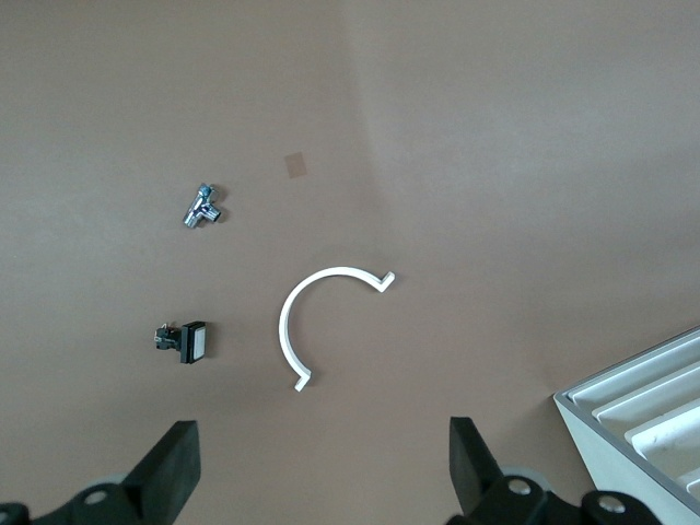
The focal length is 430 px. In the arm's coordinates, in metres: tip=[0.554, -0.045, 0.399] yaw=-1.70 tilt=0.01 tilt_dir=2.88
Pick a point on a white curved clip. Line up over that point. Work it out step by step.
White curved clip: at (380, 284)
Where the gripper would land: (346, 283)
Error right in the image: about 0.043 m
Error up in the image: about 0.000 m
Image right, in the arm's axes = (cos(yaw), sin(yaw)) = (cos(-1.70), sin(-1.70)) = (-0.129, -0.992)
Image up, in the arm's axes = (-sin(yaw), cos(yaw)) = (0.992, -0.129)
Move = error right * image right + error up * image up = 0.043 * (-0.129, -0.992) + 0.000 * (0.992, -0.129) = (-0.006, -0.043) m
Target = tip + move = (0.554, -0.045) + (-0.006, -0.043) = (0.548, -0.088) m
Distance to move = sqrt((-0.006)^2 + (-0.043)^2) = 0.043 m
Lined up already (within 0.02 m)? 0.043 >= 0.02, so no
